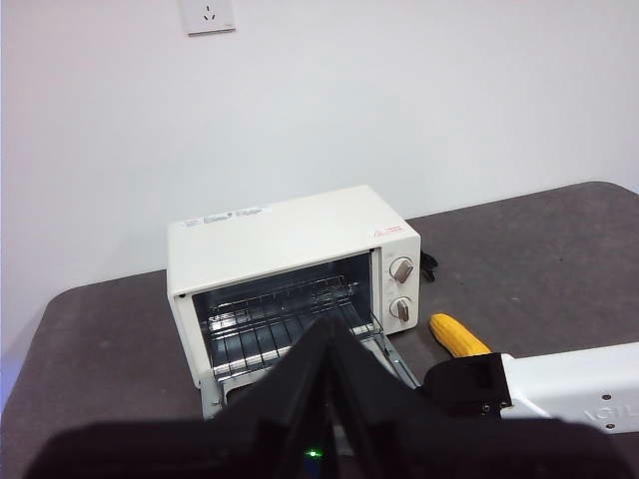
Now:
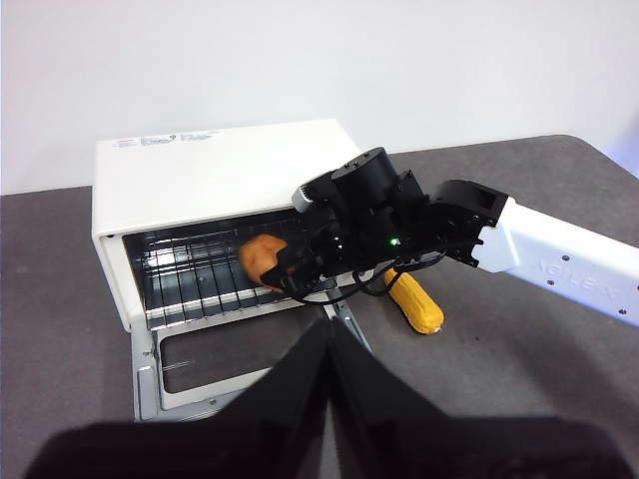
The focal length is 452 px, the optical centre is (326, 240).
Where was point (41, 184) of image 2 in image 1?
[119, 272]
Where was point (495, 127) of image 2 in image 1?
[524, 181]
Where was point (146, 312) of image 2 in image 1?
[213, 369]
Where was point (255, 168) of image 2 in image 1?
[300, 230]
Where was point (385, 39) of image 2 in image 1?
[406, 116]
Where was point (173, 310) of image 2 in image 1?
[236, 365]
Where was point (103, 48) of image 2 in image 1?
[170, 152]
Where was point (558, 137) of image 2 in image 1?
[589, 184]
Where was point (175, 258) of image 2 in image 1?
[236, 321]
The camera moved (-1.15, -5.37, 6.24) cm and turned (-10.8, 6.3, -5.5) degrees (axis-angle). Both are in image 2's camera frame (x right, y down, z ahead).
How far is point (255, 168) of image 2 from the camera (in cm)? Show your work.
Match in image 1: (300, 230)
Lens distortion: small
With the camera's turn undone = (300, 230) rotated by (10.8, -6.3, 5.5) degrees = (254, 138)
Disparity in y = 138 - 168 = -30 px
Pixels from centre = 138 - 240 = -102 px
Depth = (focal length * move down - pixels from centre * move ahead) / disparity = (452 * (-5.37) - (-102) * 6.24) / (-30) = (-2427.24 - (-636.48)) / (-30) = -1790.76 / (-30) = 59.7 cm
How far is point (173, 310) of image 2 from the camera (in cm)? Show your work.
Match in image 1: (236, 365)
Lens distortion: small
With the camera's turn undone = (236, 365) rotated by (10.8, -6.3, 5.5) degrees = (179, 268)
Disparity in y = 268 - 310 = -42 px
Pixels from centre = 268 - 240 = 28 px
Depth = (focal length * move down - pixels from centre * move ahead) / disparity = (452 * (-5.37) - 28 * 6.24) / (-42) = (-2427.24 - 174.72) / (-42) = -2601.96 / (-42) = 62.0 cm
